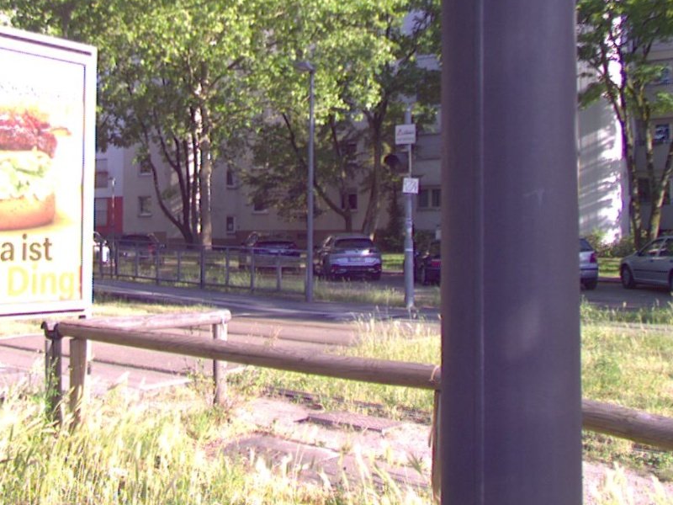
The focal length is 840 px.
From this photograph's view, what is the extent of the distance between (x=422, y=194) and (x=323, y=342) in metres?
37.6

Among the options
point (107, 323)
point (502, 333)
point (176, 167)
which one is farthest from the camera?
point (176, 167)

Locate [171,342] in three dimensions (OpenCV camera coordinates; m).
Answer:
(-2.11, 1.12, 10.59)

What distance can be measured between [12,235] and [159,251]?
44.6 feet

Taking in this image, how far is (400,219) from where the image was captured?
46276 mm

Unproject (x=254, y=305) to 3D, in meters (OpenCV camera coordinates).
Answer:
(-1.60, 0.98, 16.09)

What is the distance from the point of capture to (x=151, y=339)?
35.2 feet

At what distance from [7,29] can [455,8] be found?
4320 millimetres

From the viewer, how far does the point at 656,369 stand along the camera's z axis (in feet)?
26.1

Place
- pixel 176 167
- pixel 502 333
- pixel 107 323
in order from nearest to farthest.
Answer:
pixel 107 323, pixel 502 333, pixel 176 167

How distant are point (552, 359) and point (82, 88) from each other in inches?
206

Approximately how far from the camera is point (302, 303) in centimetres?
1643

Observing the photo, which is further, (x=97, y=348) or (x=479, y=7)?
(x=97, y=348)

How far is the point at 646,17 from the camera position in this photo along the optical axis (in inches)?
1208

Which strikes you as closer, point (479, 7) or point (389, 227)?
point (479, 7)

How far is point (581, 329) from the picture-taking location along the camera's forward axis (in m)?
11.7

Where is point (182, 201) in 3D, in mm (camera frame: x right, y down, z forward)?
(-9419, -2978, 50297)

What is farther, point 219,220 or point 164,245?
point 219,220

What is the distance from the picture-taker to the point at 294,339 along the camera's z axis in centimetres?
1126

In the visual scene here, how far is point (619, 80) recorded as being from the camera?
1582 inches

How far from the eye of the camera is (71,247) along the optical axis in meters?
5.94

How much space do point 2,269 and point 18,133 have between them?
3.05 feet

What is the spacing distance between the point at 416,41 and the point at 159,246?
63.0 feet
